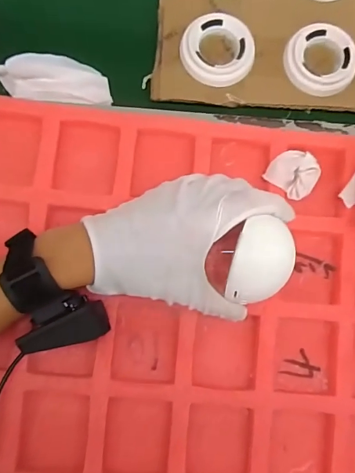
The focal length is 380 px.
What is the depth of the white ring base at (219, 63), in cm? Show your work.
Edge pixels: (179, 50), (255, 50)
True size: about 7.5 cm
Apparent size = 255 - 179 = 76 px
Depth = focal length * true size / apparent size = 380 * 7.5 / 76 = 37.5 cm
